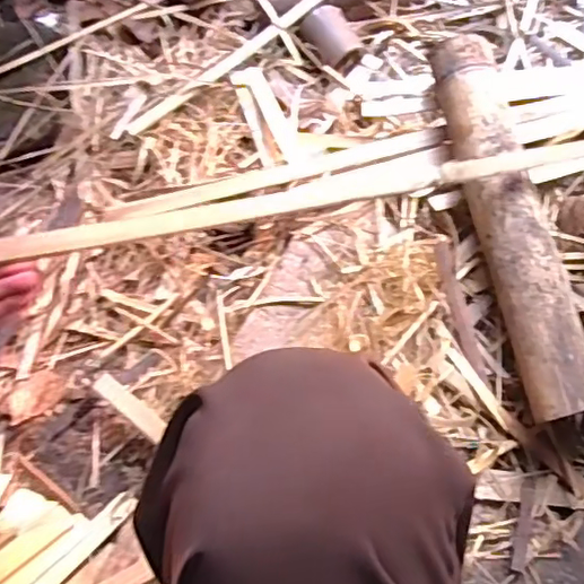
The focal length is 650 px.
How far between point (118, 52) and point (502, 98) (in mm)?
558

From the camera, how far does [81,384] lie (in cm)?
80.4

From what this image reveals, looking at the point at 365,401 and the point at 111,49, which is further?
the point at 111,49

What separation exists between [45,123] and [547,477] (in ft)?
2.534

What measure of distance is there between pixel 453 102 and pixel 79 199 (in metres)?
0.506

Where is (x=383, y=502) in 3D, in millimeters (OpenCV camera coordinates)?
(33, 72, 224)

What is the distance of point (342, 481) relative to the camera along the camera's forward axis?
0.707 ft

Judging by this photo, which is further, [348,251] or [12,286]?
[348,251]

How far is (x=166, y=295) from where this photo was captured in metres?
0.818

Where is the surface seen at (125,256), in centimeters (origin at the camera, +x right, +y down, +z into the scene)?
(-20.2, -4.5, 86.6)

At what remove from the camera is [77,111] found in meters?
0.934

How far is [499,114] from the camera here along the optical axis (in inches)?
27.35

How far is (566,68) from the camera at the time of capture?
0.854 metres

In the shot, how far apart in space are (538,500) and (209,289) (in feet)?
1.453

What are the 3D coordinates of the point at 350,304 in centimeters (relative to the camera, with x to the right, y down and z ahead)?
(7.0, 1.4, 72.9)

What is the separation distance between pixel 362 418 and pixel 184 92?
78.5 centimetres

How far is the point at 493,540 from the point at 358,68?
65.0cm

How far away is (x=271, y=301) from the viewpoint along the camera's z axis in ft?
2.493

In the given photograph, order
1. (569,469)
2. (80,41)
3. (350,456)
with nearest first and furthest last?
1. (350,456)
2. (569,469)
3. (80,41)

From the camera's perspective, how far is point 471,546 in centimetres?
68.3

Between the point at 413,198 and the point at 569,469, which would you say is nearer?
the point at 569,469

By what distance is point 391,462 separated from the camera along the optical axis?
227mm

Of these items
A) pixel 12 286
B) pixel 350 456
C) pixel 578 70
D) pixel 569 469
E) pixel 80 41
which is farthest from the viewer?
pixel 80 41
